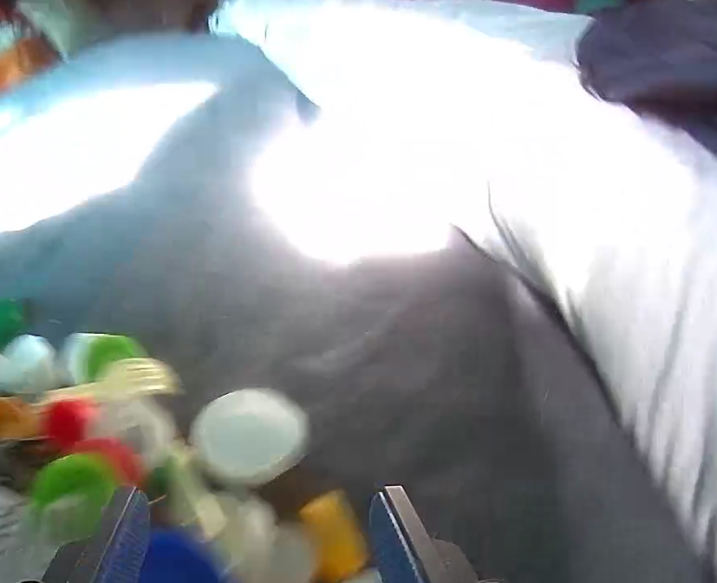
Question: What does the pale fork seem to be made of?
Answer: Plastic, by the look of it

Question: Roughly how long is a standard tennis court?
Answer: A standard tennis court is about 23.8 metres long.

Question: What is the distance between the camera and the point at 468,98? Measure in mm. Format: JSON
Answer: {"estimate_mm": 317}

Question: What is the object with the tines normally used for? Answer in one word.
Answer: Eating

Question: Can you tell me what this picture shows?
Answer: A blurry view past two gripper tips shows a pile of colourful small items, including caps and a pale fork, on a grey surface with bright glare and draped fabric around it.

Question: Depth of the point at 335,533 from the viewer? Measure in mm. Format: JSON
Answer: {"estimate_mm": 153}

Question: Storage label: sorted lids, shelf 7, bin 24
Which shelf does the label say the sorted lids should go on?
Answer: The label says they go on shelf 7.

